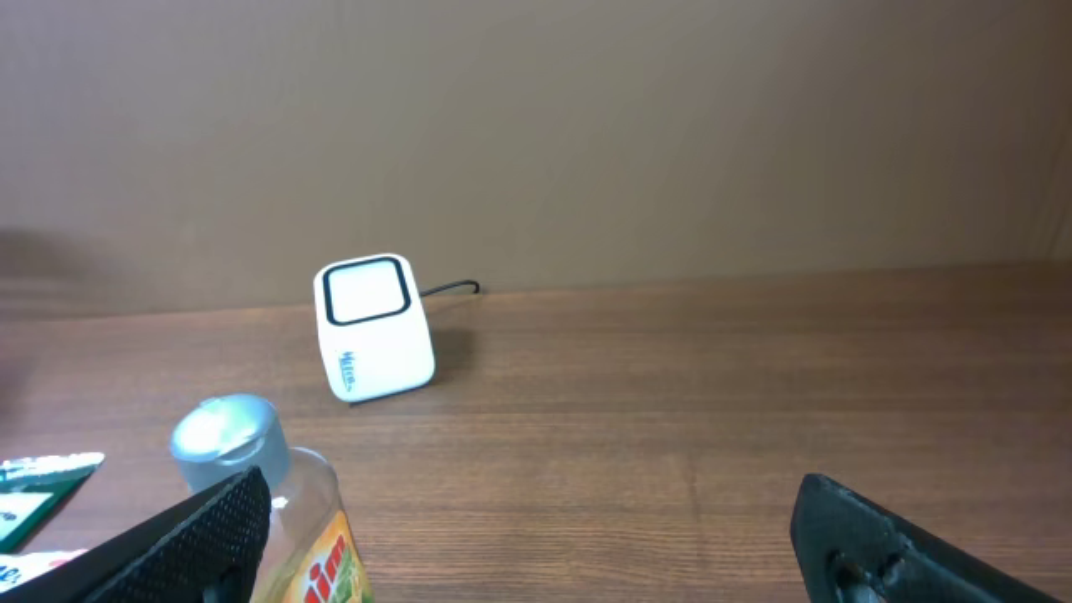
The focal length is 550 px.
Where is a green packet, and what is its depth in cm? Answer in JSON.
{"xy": [42, 478], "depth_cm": 40.2}
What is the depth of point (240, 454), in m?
0.166
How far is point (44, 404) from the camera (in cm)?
50.6
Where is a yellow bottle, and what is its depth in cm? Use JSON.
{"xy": [228, 438], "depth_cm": 16.7}
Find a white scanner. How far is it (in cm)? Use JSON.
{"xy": [374, 334], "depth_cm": 44.9}
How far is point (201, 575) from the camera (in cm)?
7.7
